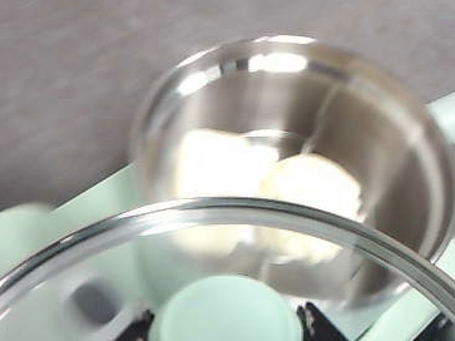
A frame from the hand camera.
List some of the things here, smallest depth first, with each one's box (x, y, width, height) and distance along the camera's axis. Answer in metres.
1. white food piece: [172, 129, 106, 128], 0.295 m
2. white food piece: [258, 154, 104, 109], 0.311 m

